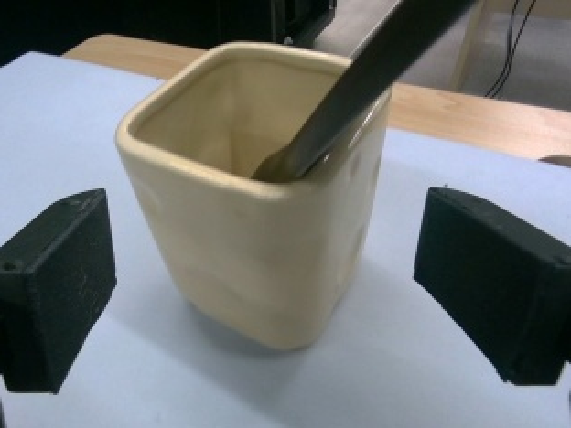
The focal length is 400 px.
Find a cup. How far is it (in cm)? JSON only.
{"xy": [260, 242], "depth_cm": 12.7}
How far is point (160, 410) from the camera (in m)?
0.18
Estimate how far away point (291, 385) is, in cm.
18.4
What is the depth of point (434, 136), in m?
0.32
